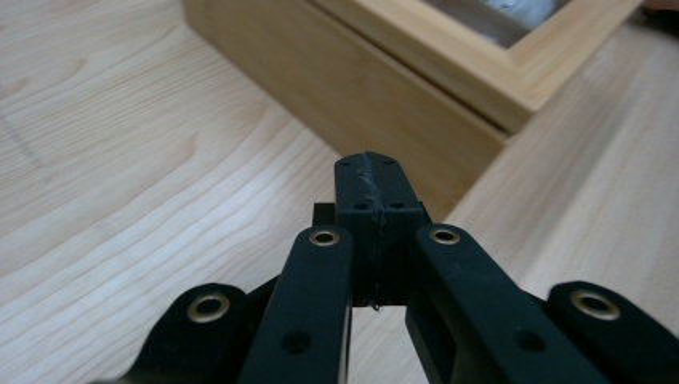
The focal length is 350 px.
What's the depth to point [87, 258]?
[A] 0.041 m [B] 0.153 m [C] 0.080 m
B
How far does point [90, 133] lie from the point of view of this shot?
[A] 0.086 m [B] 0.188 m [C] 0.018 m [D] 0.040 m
B
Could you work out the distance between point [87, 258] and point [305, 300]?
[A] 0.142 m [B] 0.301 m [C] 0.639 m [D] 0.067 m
A
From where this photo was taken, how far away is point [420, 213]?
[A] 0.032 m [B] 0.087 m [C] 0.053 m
B
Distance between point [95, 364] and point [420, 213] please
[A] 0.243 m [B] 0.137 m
B
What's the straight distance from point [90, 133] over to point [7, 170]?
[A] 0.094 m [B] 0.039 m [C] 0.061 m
B
